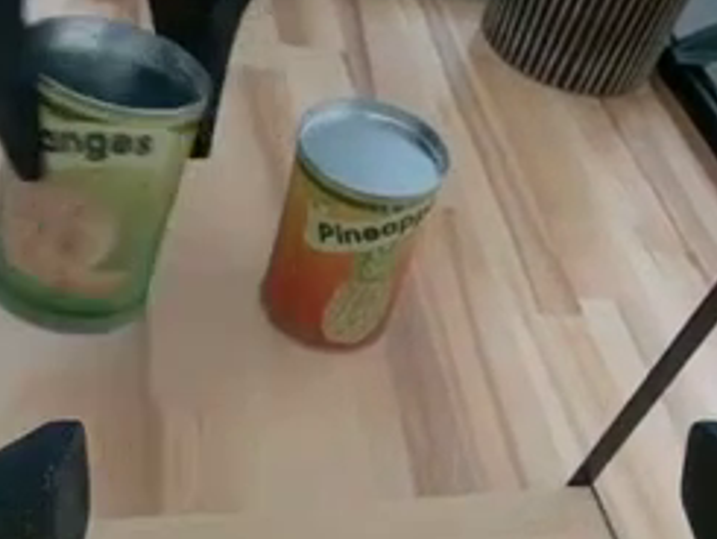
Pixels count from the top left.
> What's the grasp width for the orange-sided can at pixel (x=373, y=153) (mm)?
Around 61 millimeters.
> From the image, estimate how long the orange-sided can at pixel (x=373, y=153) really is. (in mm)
Around 117 millimeters.
